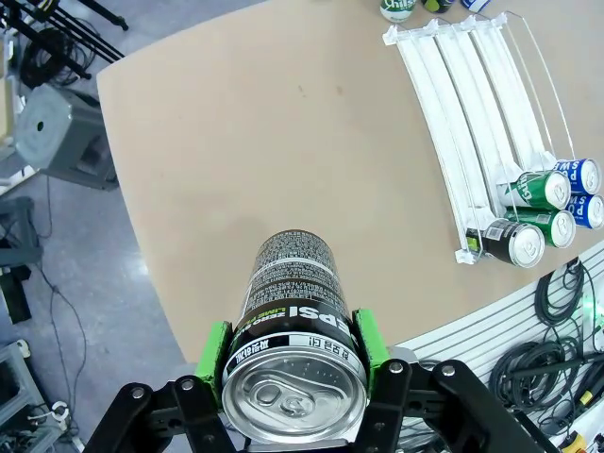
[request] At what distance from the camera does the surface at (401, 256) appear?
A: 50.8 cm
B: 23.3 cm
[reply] A
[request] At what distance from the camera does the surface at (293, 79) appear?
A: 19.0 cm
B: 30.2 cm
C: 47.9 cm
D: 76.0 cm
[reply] C
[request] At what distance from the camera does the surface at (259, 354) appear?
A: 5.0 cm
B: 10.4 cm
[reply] B
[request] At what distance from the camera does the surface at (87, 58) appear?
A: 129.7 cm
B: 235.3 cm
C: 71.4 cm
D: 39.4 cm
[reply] A
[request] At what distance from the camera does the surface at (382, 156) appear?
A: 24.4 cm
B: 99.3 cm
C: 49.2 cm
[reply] C
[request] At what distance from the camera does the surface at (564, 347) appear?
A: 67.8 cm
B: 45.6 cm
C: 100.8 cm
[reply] A
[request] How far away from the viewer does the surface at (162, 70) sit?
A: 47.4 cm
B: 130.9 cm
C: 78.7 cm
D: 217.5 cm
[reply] A
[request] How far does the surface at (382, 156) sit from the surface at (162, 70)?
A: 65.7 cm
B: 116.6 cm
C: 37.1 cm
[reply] C
